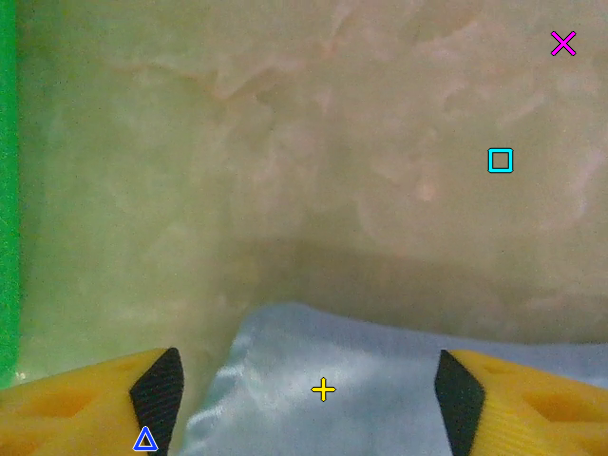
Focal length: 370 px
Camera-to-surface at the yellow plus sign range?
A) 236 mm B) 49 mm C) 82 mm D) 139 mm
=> D
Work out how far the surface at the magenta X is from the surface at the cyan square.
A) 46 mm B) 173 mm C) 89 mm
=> A
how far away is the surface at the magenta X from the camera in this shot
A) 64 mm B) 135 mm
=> B
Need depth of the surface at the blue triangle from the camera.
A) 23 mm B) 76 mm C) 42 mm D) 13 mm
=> B
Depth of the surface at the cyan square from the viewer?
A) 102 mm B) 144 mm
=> B
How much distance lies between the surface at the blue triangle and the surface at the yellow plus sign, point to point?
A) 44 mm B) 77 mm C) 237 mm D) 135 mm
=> B
